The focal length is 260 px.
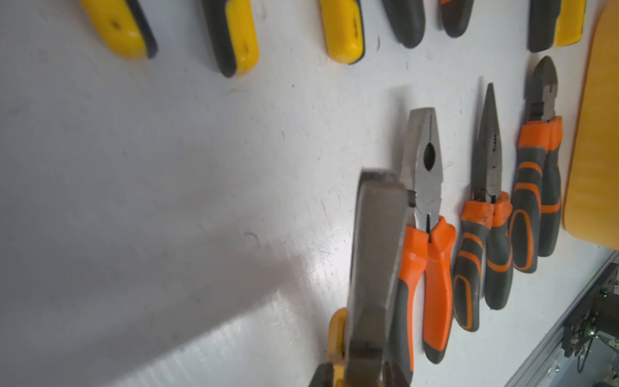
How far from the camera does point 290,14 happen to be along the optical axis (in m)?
0.108

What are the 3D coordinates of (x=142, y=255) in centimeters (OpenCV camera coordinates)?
(-5.7, 2.1, 9.7)

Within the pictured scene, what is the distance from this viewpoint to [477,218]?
0.162 metres

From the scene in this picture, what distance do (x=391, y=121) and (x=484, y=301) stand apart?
0.183 meters

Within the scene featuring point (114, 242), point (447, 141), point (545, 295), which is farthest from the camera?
point (545, 295)

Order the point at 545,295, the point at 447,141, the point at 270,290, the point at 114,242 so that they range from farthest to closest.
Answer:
1. the point at 545,295
2. the point at 447,141
3. the point at 270,290
4. the point at 114,242

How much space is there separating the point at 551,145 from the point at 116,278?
0.281 metres

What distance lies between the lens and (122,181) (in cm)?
9.2

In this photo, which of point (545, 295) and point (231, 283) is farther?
point (545, 295)

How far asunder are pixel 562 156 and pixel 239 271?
311mm

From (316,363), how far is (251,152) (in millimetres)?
109

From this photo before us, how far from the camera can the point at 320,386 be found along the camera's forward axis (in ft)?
0.214

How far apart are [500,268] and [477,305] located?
0.135 feet

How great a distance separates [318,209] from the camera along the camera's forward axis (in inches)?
4.85

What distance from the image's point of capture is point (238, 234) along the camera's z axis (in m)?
0.109

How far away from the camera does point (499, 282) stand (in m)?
0.187

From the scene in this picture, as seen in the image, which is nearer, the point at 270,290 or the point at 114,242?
the point at 114,242

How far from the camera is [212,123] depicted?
101 mm

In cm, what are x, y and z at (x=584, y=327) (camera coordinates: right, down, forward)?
(42.0, 19.0, 31.9)

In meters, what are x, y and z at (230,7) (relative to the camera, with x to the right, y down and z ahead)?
(-0.022, -0.051, 0.086)

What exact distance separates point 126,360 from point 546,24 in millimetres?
287

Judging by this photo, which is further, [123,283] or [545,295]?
[545,295]

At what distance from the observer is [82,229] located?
0.090m
